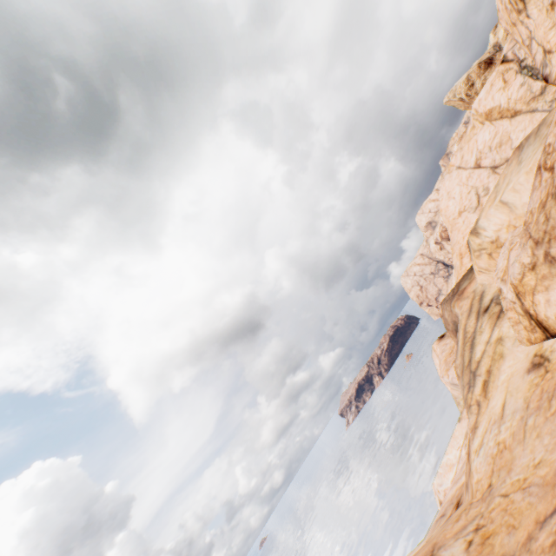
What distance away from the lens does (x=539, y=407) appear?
582cm

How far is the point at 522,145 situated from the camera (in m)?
8.94

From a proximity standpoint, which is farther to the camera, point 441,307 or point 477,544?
point 441,307

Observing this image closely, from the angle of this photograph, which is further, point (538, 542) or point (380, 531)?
point (380, 531)

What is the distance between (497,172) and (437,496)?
70.9ft

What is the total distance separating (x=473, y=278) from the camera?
13617 millimetres

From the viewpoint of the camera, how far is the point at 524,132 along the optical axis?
16.3 m

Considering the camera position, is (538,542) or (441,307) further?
(441,307)

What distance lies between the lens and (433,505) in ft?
171

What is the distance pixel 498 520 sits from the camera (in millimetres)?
4777

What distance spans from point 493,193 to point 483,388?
22.0 ft

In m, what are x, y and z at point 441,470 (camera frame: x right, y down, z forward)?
(10.61, 12.47, 18.02)

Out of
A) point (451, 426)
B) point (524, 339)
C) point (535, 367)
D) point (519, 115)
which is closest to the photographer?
point (535, 367)

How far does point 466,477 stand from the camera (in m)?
8.49

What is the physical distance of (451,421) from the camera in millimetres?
65812

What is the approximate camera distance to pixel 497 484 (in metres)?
5.76

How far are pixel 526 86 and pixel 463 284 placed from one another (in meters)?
11.6

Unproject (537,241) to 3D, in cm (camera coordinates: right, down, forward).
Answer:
(627, -89, 673)

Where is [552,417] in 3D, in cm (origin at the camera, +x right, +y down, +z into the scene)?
(516, 263, 523)

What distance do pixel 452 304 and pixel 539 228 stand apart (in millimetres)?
8813

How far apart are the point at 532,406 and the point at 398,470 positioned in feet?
301

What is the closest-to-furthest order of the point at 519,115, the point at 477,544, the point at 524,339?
the point at 477,544
the point at 524,339
the point at 519,115

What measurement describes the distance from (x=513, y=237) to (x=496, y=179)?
45.7 ft
